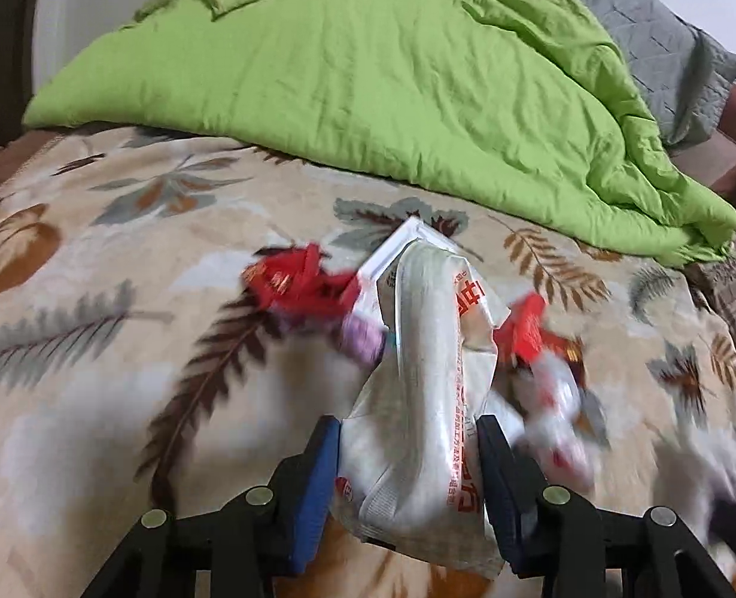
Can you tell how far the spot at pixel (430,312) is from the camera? 11.0 centimeters from the camera.
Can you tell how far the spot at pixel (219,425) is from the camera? 18.2 centimeters from the camera.
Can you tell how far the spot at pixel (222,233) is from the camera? 27.9 centimeters from the camera.
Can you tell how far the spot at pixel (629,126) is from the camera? 50.8 centimeters from the camera.
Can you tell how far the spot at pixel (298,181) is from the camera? 38.8 centimeters from the camera.
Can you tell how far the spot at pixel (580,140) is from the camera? 51.4 centimeters from the camera.
